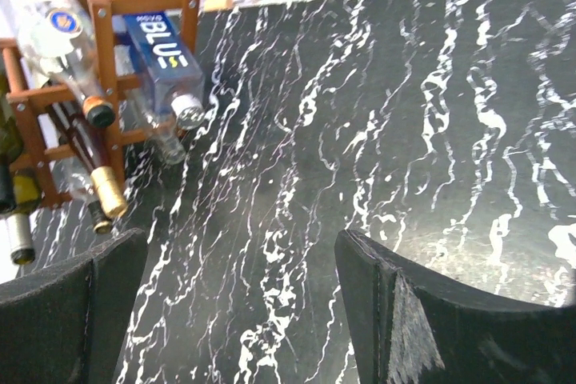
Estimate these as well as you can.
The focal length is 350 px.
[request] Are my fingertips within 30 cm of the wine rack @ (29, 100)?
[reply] No
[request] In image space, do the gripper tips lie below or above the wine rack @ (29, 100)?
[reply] Below
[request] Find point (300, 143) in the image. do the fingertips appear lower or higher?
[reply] Lower
